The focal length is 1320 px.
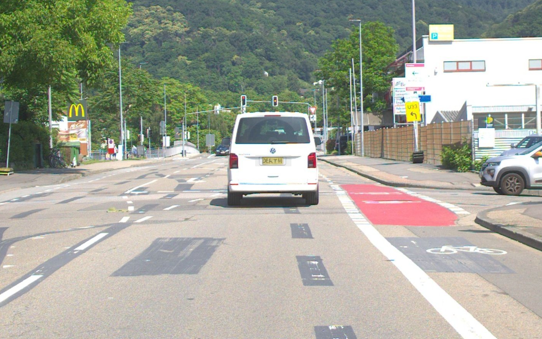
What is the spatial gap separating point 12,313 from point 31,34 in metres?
43.3

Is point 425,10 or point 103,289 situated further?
point 425,10

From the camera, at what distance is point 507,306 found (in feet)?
38.7

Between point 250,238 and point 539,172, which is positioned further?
point 539,172

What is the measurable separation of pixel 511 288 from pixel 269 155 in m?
13.2

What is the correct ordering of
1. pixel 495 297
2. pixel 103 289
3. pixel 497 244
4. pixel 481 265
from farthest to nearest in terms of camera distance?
pixel 497 244, pixel 481 265, pixel 103 289, pixel 495 297

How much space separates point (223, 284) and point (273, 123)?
12.9 meters

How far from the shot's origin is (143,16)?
62.5 m

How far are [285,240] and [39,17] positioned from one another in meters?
36.1

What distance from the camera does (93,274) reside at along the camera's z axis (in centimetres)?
1460

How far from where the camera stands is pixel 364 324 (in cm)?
1075

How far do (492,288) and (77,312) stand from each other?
4272mm

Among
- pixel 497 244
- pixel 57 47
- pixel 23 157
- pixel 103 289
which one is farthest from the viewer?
pixel 23 157

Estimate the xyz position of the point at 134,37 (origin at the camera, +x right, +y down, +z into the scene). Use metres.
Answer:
(-6.18, -5.96, 59.67)

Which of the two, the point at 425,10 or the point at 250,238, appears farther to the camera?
the point at 425,10

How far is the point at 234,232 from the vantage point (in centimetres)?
2108

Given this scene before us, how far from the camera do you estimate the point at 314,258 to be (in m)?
16.4

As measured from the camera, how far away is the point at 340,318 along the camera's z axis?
1119 centimetres

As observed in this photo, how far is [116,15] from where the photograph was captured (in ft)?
185

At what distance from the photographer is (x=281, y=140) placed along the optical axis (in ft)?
86.2

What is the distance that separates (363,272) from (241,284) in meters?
1.73

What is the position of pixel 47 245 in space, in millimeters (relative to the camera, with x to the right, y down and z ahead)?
(-3185, 1077, 18869)

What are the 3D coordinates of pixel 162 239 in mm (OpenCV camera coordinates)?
(-1593, 1031, 19439)
